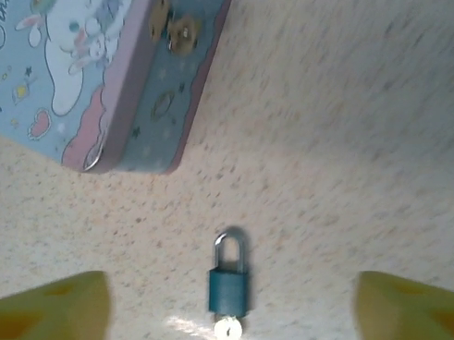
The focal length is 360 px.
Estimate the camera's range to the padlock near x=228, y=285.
20.9 centimetres or so.
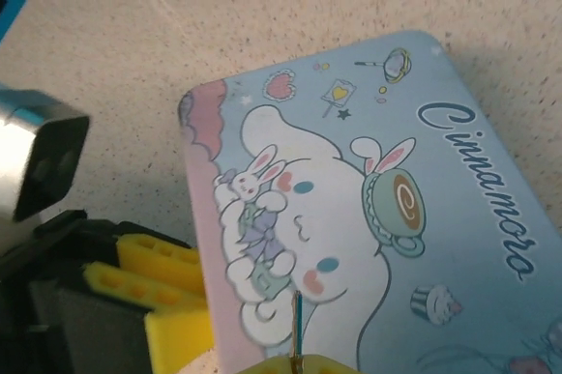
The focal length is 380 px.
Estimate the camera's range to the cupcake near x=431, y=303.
12.8 centimetres or so.
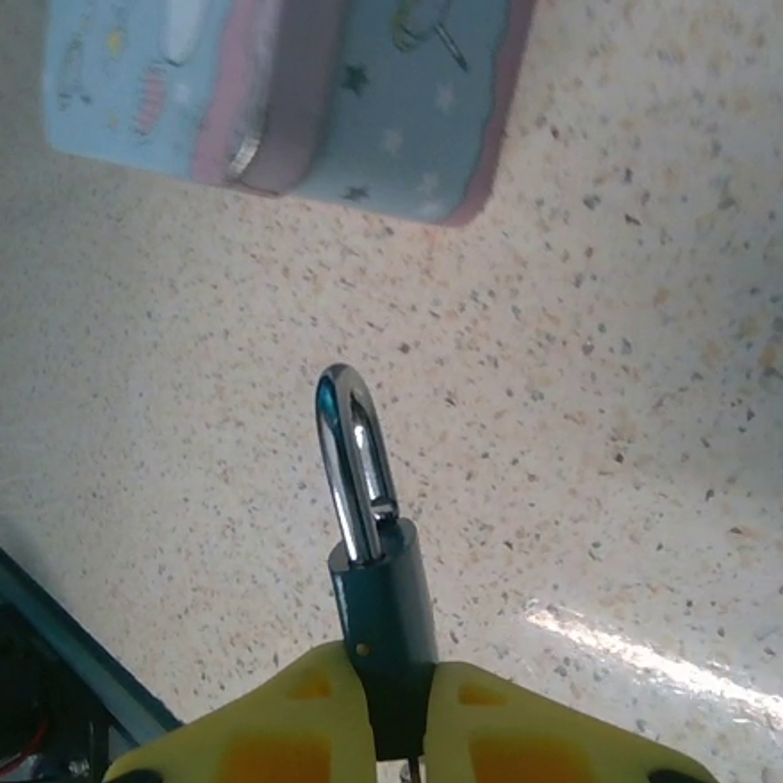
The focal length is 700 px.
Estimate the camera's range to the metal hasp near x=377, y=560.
8.2 centimetres or so.
